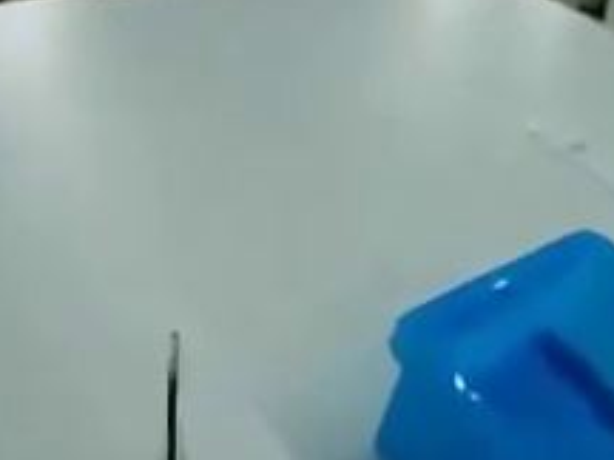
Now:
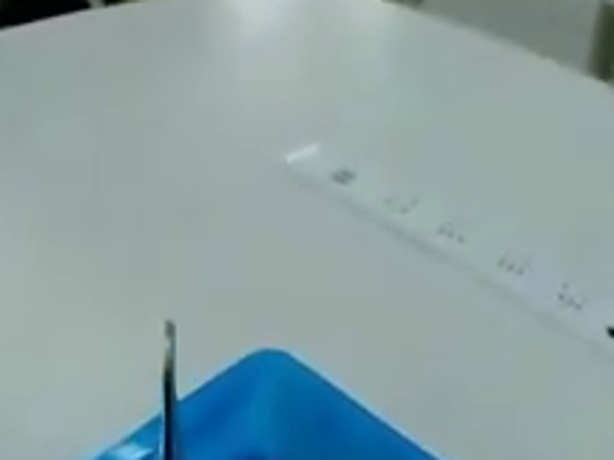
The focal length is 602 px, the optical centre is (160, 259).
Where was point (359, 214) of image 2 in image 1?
[594, 181]
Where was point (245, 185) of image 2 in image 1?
[502, 139]
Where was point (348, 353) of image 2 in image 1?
hidden
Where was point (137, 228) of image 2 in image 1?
[420, 152]
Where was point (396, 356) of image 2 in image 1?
out of view
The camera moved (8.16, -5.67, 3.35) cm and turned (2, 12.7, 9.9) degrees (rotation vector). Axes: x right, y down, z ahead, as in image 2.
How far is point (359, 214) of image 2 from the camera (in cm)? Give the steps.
In image 1: (594, 181)
Lens distortion: too large to triangulate
Estimated depth ~ 35.3 cm
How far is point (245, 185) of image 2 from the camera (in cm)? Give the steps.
In image 1: (502, 139)
Lens distortion: too large to triangulate
Estimated depth ~ 37.8 cm
